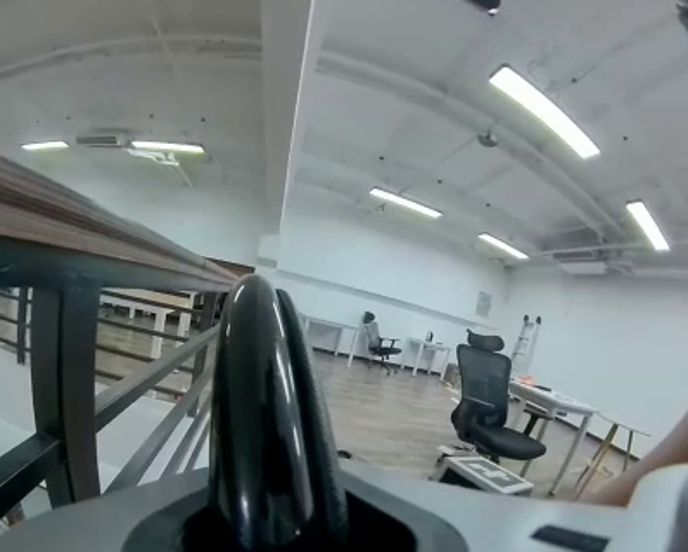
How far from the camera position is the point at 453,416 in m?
1.697

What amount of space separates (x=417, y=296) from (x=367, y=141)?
3.357 metres

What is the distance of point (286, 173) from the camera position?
2.557m

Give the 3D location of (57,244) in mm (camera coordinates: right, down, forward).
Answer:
(-206, -37, 127)

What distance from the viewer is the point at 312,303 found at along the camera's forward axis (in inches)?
208.67

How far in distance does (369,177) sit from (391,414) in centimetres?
387.8

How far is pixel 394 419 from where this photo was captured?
2.527 metres

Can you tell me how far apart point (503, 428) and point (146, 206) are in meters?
6.356

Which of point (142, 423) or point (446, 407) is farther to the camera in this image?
point (446, 407)

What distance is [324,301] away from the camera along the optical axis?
5363 mm

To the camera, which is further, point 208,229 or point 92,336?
point 208,229

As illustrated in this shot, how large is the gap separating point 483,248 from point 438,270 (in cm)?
133.2

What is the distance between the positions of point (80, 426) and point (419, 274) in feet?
19.797

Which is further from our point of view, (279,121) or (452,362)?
(452,362)

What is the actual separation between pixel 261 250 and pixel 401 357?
3768 mm

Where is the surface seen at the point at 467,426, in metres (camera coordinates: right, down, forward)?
(0.881, 0.961, 1.554)

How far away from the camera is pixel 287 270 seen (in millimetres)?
5191

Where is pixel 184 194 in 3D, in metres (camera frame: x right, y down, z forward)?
(-3.067, -1.762, 4.634)

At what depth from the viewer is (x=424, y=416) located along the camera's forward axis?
9.283ft

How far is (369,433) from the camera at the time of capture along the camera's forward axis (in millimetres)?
2034

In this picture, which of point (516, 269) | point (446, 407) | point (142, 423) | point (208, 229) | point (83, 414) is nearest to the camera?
point (83, 414)

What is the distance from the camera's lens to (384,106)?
3.161 m

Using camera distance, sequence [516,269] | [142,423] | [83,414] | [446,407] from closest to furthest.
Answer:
[83,414] → [142,423] → [446,407] → [516,269]
